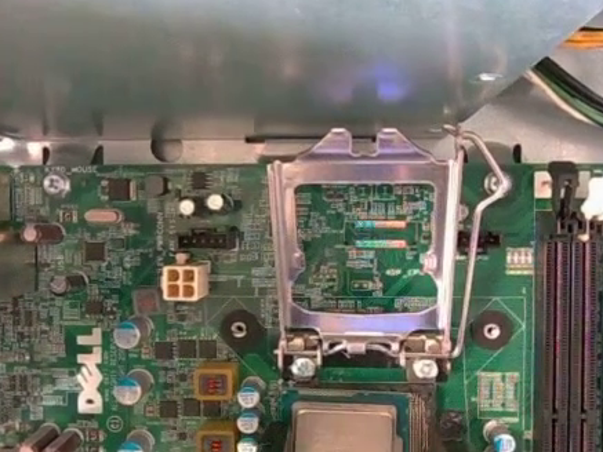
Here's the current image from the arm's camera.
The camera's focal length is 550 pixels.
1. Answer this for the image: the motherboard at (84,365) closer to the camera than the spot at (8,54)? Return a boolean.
false
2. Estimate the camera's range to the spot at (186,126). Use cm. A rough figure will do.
15 cm
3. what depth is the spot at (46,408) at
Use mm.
171 mm
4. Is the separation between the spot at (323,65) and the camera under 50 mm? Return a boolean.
false
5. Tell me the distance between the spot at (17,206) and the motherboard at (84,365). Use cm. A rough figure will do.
5 cm
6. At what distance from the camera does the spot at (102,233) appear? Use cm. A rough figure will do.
17 cm
